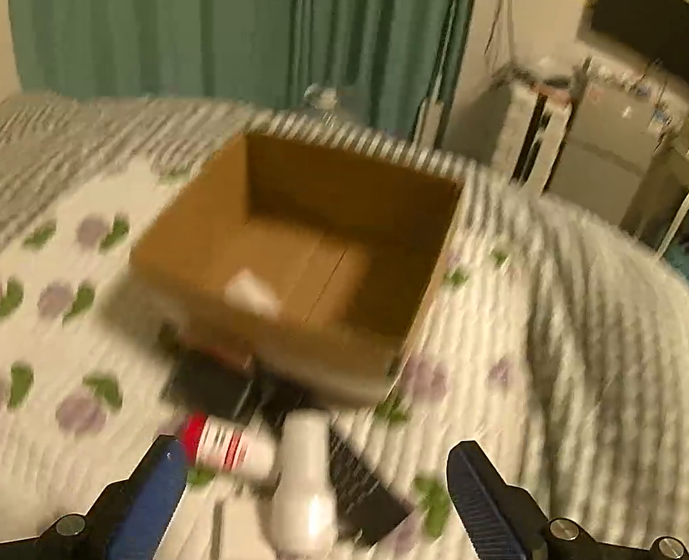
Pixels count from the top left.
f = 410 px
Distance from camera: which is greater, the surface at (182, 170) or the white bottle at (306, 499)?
surface at (182, 170)

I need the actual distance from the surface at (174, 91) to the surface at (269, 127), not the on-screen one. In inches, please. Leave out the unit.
40.4

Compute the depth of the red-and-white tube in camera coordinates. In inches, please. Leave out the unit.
10.8

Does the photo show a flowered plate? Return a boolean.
False

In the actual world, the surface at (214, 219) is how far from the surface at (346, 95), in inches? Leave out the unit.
70.5

